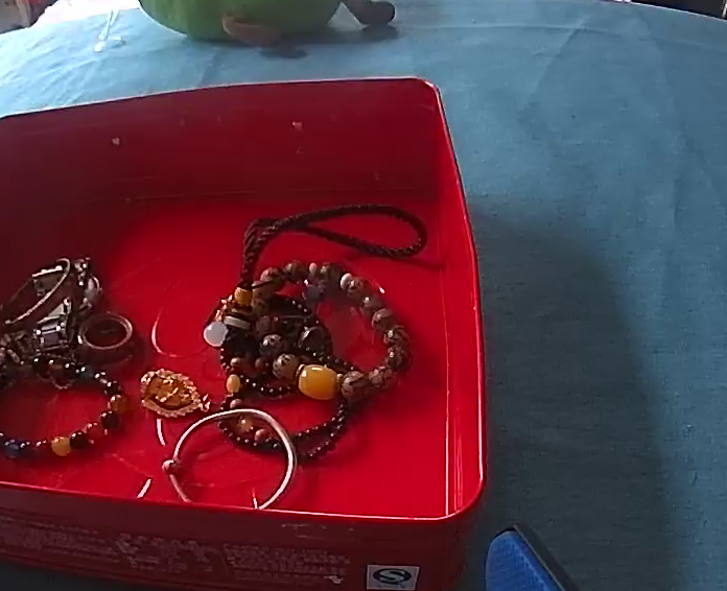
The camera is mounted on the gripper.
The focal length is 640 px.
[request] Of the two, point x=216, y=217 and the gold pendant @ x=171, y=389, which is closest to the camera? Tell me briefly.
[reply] The gold pendant @ x=171, y=389, by the look of it.
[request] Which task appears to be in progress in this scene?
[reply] Possibly picking or sorting small accessories
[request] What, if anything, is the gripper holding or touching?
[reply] The visible part of the gripper does not appear to be holding or touching anything.
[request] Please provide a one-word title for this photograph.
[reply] Jewellery
